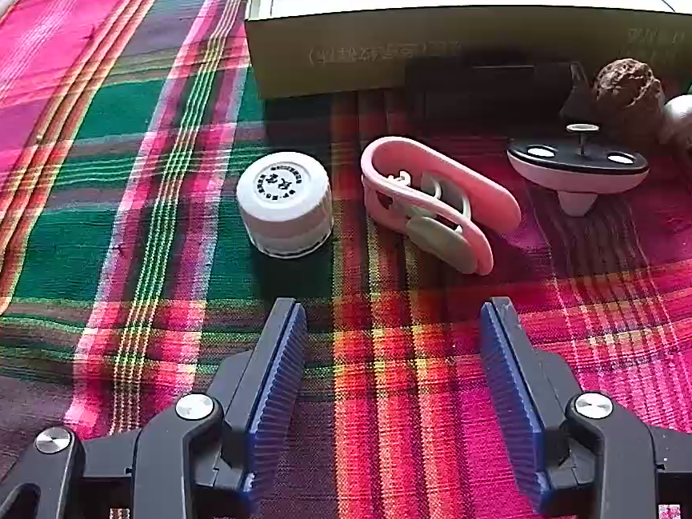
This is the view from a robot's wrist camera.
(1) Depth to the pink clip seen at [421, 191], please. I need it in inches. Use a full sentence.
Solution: The depth of the pink clip seen at [421, 191] is 5.7 inches.
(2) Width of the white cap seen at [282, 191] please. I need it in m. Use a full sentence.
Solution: The width of the white cap seen at [282, 191] is 0.025 meters.
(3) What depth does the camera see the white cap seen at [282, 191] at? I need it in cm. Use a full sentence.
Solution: Measured from the camera, the white cap seen at [282, 191] is 13.5 centimeters away.
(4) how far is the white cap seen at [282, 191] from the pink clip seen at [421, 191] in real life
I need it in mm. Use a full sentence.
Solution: Going straight from the pink clip seen at [421, 191] to the white cap seen at [282, 191] covers 40 millimeters.
